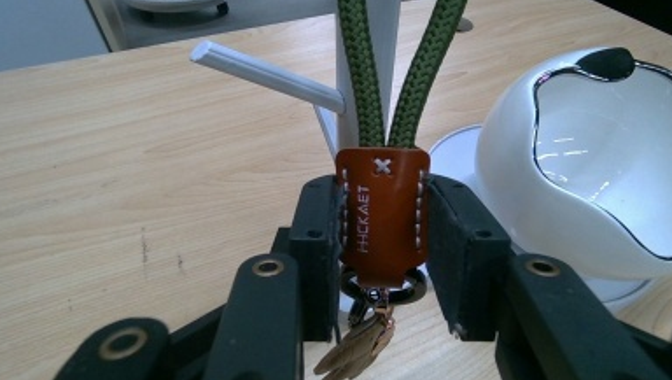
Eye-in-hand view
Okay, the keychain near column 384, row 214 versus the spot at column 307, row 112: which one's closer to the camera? keychain near column 384, row 214
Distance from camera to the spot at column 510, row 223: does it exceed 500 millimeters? No
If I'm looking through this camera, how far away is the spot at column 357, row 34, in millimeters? 93
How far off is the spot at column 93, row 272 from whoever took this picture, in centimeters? 23.7
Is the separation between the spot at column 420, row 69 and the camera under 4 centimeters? No
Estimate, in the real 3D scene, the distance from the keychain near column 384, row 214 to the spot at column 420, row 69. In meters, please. 0.038
